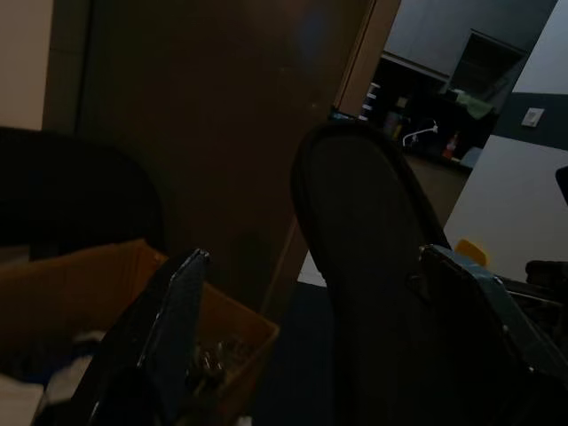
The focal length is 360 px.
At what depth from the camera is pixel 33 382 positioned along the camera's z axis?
433 mm

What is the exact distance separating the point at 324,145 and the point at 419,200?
0.210ft

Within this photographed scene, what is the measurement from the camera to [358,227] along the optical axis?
19.8 cm

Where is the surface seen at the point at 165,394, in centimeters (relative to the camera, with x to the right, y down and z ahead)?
(-2.4, 3.6, 7.2)

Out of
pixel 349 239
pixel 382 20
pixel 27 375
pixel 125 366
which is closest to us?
pixel 125 366

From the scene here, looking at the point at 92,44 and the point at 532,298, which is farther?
the point at 92,44

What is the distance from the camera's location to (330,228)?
196mm

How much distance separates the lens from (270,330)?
56.7 centimetres

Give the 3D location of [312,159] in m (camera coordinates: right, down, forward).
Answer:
(0.015, -0.031, 0.213)

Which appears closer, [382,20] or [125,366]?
[125,366]

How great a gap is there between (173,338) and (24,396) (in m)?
0.425

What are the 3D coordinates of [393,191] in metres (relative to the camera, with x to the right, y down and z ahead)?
(0.063, -0.012, 0.213)

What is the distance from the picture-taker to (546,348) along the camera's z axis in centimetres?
6.7

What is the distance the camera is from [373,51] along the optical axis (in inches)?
27.50

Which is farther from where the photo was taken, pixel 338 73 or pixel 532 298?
pixel 338 73

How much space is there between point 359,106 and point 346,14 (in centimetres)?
17.2

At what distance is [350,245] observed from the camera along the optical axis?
0.192m

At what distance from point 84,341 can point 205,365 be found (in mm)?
181

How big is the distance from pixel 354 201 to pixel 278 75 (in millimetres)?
573

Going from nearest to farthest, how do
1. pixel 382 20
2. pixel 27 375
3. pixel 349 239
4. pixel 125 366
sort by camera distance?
pixel 125 366 < pixel 349 239 < pixel 27 375 < pixel 382 20

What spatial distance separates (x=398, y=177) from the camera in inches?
8.54

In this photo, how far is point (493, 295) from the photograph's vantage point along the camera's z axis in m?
0.078

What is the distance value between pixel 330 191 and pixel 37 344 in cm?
50.5
